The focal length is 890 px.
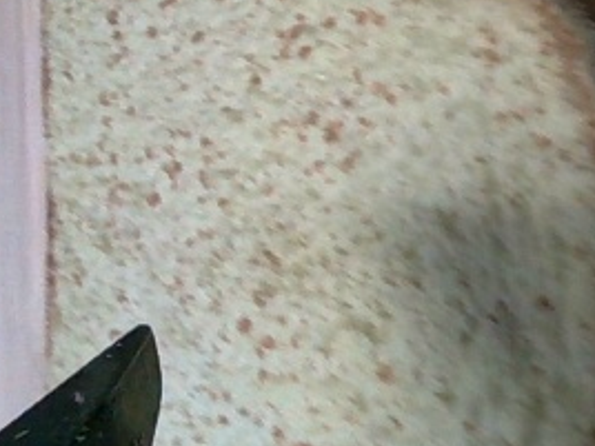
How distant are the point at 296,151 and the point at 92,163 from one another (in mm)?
64

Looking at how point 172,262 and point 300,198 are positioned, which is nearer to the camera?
point 300,198

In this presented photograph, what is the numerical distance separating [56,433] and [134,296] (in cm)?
10.2

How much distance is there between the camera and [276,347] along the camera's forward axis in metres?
0.155

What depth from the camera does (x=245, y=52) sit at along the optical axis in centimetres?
15.4

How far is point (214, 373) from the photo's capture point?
0.169 meters

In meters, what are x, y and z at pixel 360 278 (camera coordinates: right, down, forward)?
(0.010, 0.008, 0.139)

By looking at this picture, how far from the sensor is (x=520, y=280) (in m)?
0.116

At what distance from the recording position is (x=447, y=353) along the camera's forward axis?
127 millimetres

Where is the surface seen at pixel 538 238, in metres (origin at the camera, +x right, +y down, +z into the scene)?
(0.032, 0.002, 0.113)

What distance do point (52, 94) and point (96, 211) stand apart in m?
0.030

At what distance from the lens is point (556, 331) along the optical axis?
0.113 metres

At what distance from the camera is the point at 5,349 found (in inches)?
10.57

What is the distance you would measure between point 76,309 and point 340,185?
0.288 ft

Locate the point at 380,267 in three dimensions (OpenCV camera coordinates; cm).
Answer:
(1.3, 0.7, 13.5)

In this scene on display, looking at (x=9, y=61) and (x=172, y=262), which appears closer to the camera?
(x=172, y=262)

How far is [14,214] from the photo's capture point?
25.7cm

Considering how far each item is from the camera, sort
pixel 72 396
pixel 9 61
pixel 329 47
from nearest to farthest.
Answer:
pixel 72 396, pixel 329 47, pixel 9 61

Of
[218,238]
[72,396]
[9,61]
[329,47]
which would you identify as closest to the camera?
[72,396]

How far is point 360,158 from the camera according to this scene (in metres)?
0.136

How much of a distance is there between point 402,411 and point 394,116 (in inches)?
1.75

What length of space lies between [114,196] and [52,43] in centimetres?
3.9

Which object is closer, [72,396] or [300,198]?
[72,396]
